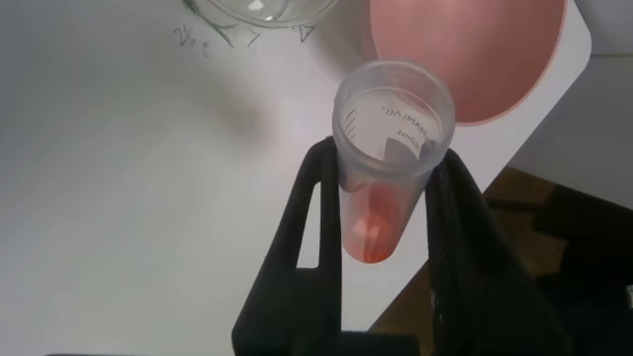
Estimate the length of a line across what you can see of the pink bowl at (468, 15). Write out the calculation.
Real size ≈ 13.0 cm
Opposite edges: (374, 41), (557, 41)
Apparent size = 557 - 374 = 183 px
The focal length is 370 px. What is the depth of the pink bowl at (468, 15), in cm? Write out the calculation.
Distance = focal length * real size / apparent size = 370 * 13.0 / 183 = 26.3 cm
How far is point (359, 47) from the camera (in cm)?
28.5
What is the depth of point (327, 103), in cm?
28.8
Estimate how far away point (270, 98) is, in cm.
27.1
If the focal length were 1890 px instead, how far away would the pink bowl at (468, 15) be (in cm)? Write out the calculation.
Distance = focal length * real size / apparent size = 1890 * 13.0 / 183 = 134.3 cm
